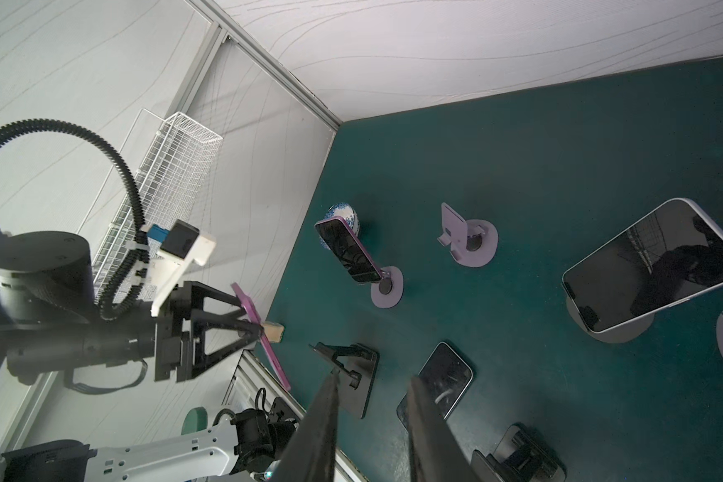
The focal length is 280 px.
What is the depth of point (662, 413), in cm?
30.7
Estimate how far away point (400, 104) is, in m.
0.74
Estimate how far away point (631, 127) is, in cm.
42.1
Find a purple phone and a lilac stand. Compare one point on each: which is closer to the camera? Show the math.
Purple phone: pixel (350, 252), depth ≈ 50.5 cm
Lilac stand: pixel (458, 229), depth ≈ 44.6 cm
Comparison: 44.6 < 50.5
Closer: lilac stand
